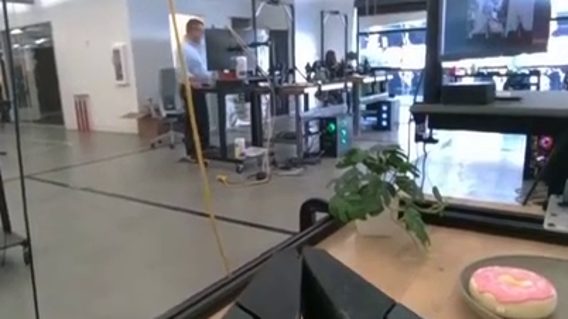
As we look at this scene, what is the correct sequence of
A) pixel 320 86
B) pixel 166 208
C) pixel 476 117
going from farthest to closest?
1. pixel 320 86
2. pixel 166 208
3. pixel 476 117

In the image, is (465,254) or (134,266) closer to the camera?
(465,254)

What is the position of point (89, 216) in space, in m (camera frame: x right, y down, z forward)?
(-1.444, 0.424, 3.286)

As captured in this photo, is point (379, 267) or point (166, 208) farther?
point (166, 208)

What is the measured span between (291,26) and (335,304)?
17.192ft

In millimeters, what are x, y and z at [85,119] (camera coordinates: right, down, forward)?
(-2531, -514, 5682)

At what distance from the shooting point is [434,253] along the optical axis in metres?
0.628

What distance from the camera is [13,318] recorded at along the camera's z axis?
1.984 m

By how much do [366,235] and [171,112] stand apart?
509.8 cm

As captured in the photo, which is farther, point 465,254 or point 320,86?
point 320,86

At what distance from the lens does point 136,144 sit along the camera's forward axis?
17.629 feet

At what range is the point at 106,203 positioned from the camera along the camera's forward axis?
3.576 meters

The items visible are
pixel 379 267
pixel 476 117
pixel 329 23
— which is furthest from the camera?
pixel 329 23

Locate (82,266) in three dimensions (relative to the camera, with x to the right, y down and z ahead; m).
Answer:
(-1.136, 0.600, 2.478)

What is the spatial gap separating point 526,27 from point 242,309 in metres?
1.547

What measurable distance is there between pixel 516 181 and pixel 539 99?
2199mm

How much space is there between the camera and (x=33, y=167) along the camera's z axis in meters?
4.578

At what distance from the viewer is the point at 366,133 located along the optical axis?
485.1 centimetres

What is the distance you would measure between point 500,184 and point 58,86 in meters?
5.061

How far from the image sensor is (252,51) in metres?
4.589

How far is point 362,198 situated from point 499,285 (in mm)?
218

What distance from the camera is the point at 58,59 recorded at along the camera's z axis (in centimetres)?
554.7

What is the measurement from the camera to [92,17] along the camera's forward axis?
17.883 ft
